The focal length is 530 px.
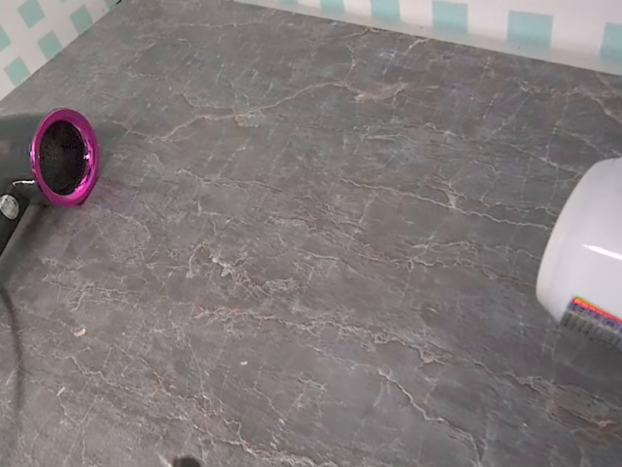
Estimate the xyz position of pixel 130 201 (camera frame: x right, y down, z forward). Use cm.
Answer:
(-14.4, -2.4, 40.4)

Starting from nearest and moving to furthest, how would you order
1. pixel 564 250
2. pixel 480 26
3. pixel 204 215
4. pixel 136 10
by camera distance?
1. pixel 564 250
2. pixel 204 215
3. pixel 480 26
4. pixel 136 10

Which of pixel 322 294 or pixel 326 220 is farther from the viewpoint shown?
pixel 326 220

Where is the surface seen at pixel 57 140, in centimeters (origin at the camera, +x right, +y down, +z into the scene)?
(-20.8, -7.2, 39.8)

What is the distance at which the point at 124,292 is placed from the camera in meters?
0.348

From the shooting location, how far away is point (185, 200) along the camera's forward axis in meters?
0.390

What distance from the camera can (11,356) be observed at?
0.333 metres

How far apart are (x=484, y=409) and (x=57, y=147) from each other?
338 millimetres

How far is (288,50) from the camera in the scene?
0.480 metres

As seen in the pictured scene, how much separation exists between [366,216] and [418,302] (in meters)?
0.064

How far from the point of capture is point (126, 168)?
43.2 cm

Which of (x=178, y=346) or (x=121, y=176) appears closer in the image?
(x=178, y=346)

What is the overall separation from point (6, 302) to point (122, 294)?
105mm

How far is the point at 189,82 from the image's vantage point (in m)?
0.489

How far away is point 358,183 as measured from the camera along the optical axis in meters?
0.365

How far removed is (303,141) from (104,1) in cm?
49.7

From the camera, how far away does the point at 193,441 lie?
0.278 m

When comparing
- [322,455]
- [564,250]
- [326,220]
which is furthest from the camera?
[326,220]

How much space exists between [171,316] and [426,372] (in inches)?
5.82

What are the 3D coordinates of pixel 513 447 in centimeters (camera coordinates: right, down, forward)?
(7.9, 8.3, 25.8)

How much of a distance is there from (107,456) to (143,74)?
14.58 inches

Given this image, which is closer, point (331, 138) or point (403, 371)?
point (403, 371)

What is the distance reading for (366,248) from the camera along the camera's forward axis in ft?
1.096
